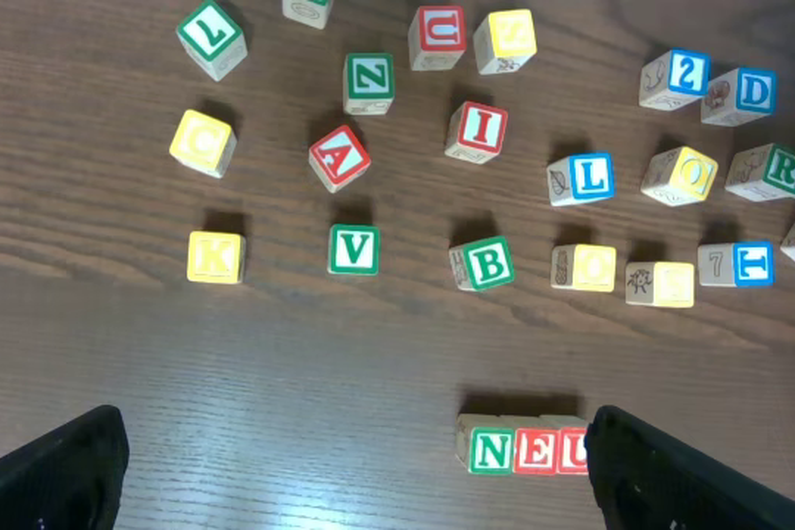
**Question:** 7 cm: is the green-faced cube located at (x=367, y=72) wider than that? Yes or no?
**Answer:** no

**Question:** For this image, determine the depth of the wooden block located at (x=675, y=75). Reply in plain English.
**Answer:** 32.7 cm or so.

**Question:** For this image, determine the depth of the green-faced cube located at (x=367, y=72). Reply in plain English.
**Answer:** Approximately 30.3 cm.

